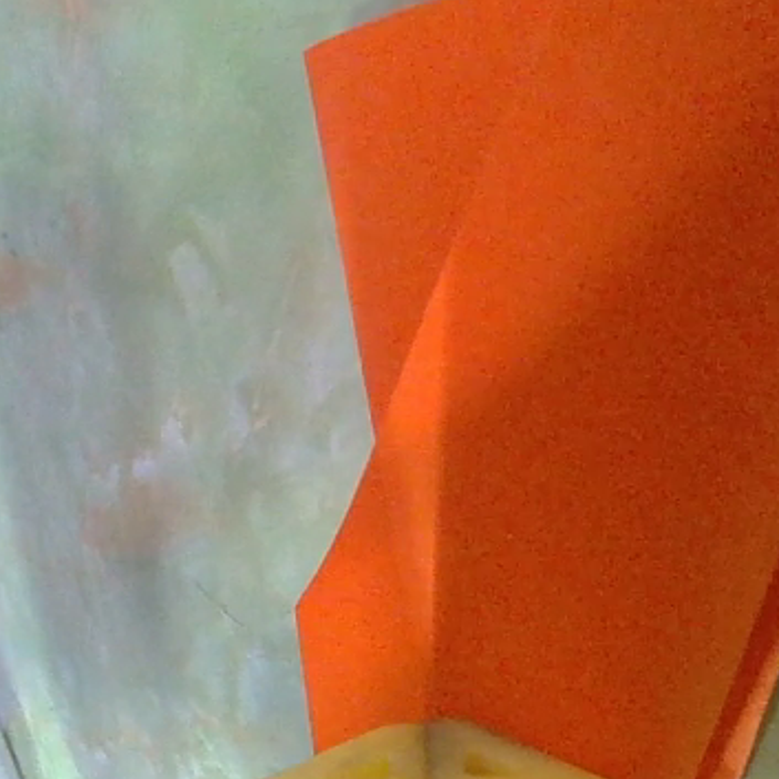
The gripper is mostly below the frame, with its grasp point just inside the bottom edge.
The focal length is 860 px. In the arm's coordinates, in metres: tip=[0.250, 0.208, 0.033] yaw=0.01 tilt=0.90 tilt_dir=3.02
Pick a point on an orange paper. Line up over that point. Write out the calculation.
Orange paper: at (649, 340)
Where the gripper would land: (564, 686)
Offset right in the picture ≈ 0.012 m
Offset up in the picture ≈ 0.046 m
Picture right, in the arm's axes = (cos(yaw), sin(yaw)) = (cos(0.01), sin(0.01)) = (1.000, 0.010)
Picture up, in the arm's axes = (-sin(yaw), cos(yaw)) = (-0.010, 1.000)
Move = offset right × picture right + offset up × picture up = 0.012 × (1.000, 0.010) + 0.046 × (-0.010, 1.000) = (0.012, 0.046) m
New position = tip + move = (0.250, 0.208) + (0.012, 0.046) = (0.262, 0.254) m
Length of the move = √(0.012² + 0.046²) = 0.048 m
Lined up already (within 0.02 m)? 0.048 ≥ 0.02, so no
